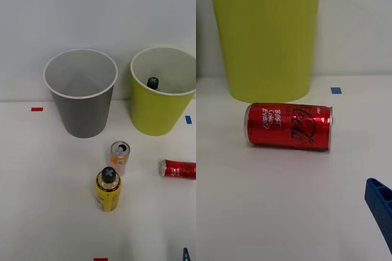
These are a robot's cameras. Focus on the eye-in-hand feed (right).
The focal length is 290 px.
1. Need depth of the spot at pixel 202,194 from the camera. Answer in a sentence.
In this image, the depth of the spot at pixel 202,194 is roughly 0.285 meters.
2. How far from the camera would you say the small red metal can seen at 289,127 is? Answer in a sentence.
The camera is separated from the small red metal can seen at 289,127 by 0.335 meters.
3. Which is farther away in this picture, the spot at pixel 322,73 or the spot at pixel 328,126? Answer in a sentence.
Looking at the spot at pixel 322,73 and the spot at pixel 328,126, the one further back is the spot at pixel 322,73.
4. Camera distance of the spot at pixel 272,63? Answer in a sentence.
Seen from the camera, the spot at pixel 272,63 lies at a depth of 0.461 meters.
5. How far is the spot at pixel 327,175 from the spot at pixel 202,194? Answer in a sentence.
The distance of the spot at pixel 327,175 from the spot at pixel 202,194 is about 0.132 meters.
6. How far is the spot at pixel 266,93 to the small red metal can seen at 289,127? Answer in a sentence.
The distance of the spot at pixel 266,93 from the small red metal can seen at 289,127 is about 0.169 meters.
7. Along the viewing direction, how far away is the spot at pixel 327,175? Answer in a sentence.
Along the camera's viewing axis, the spot at pixel 327,175 is 0.315 meters out.
